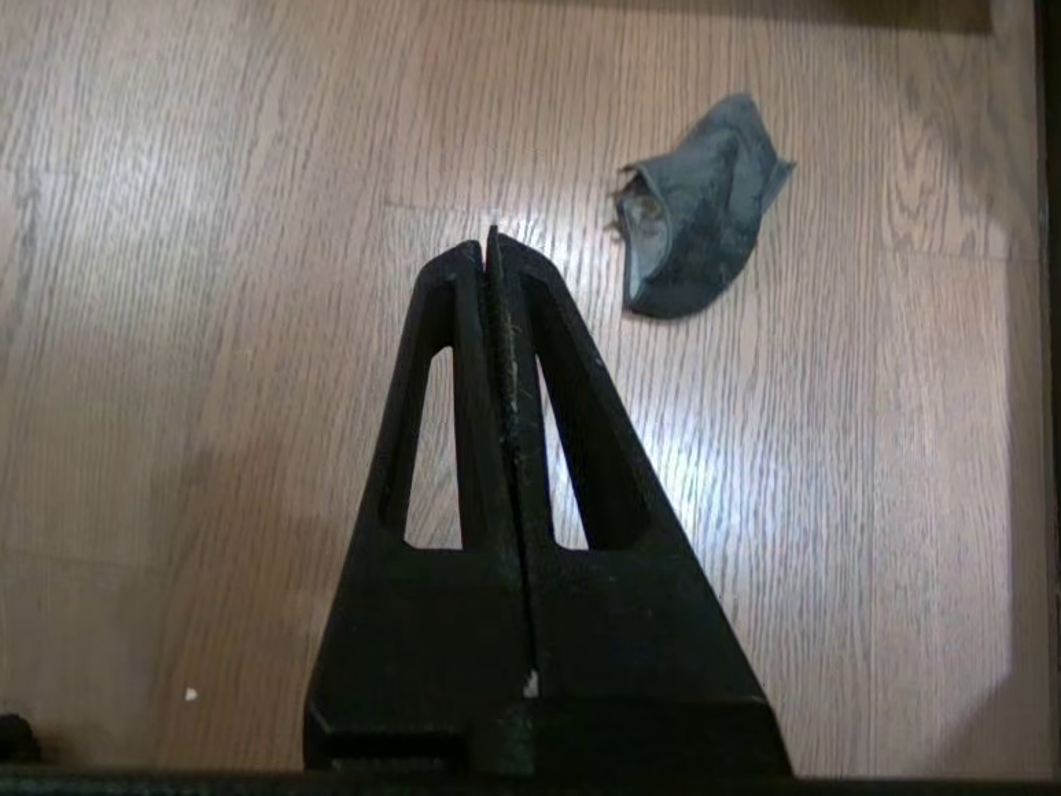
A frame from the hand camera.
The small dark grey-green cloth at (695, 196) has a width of 14.1 cm.
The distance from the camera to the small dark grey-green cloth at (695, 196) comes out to 62.1 cm.
